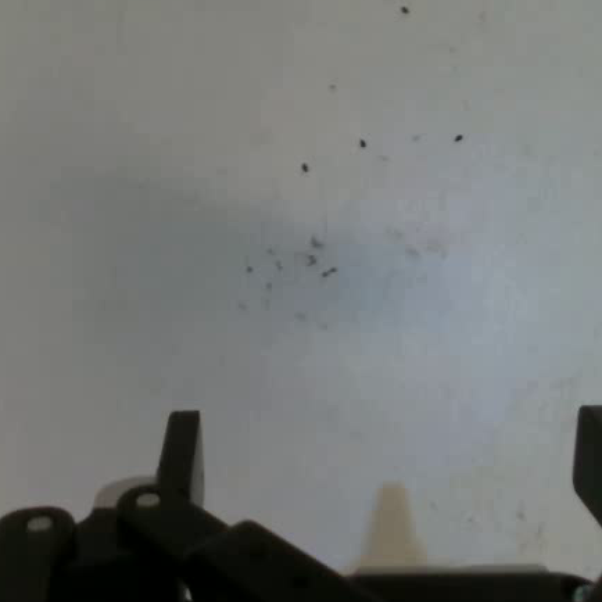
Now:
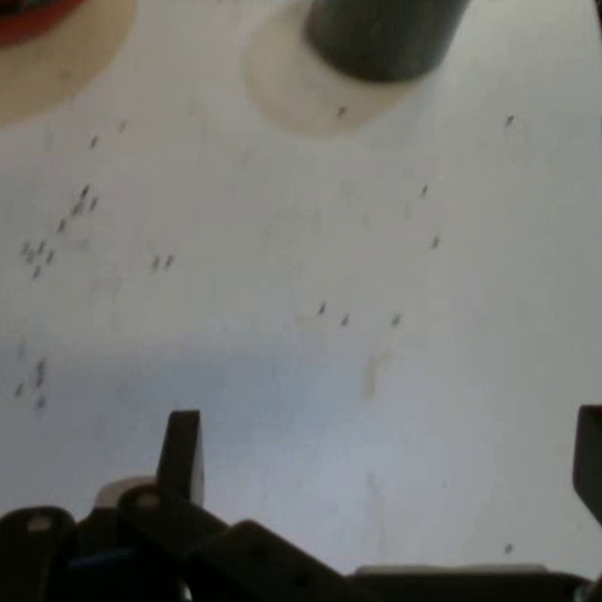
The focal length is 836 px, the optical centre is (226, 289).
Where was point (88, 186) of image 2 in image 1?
out of view
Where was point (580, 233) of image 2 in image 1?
out of view
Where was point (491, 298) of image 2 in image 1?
out of view
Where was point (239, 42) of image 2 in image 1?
out of view
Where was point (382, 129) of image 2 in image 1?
out of view
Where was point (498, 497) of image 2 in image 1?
out of view
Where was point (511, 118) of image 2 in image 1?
out of view
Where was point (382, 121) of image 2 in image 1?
out of view
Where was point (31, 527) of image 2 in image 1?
on the gripper
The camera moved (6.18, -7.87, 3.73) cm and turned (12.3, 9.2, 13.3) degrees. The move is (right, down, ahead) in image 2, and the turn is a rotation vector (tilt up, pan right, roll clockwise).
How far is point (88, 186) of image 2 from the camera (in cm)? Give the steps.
Match in image 1: out of view, so can't triangulate
Depth ≈ 35.0 cm
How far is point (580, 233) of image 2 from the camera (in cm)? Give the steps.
Match in image 1: out of view, so can't triangulate
Depth ≈ 35.1 cm
